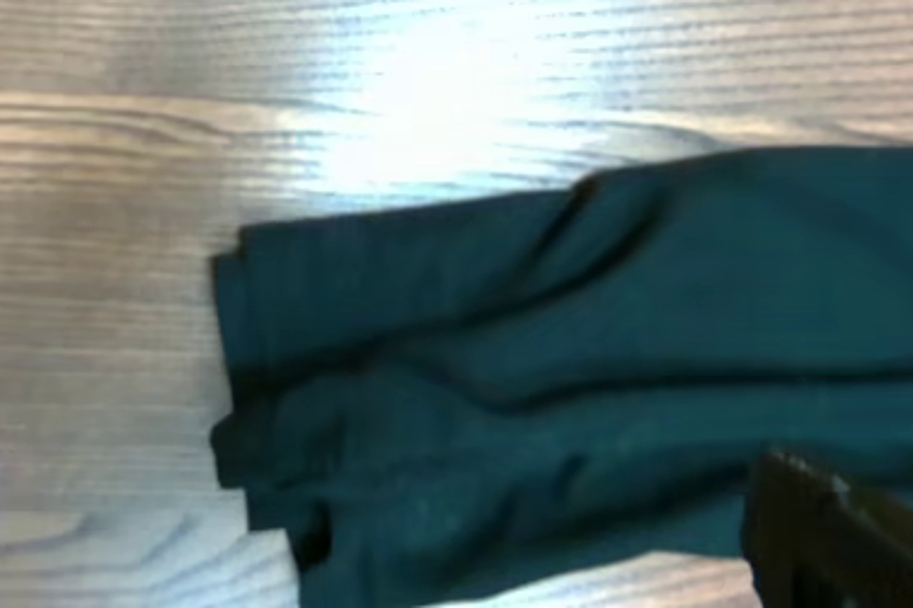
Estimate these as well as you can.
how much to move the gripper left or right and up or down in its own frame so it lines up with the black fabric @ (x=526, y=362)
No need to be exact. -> Right by 2 in / down by 5 in
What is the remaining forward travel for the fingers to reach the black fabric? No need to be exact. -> 7 in
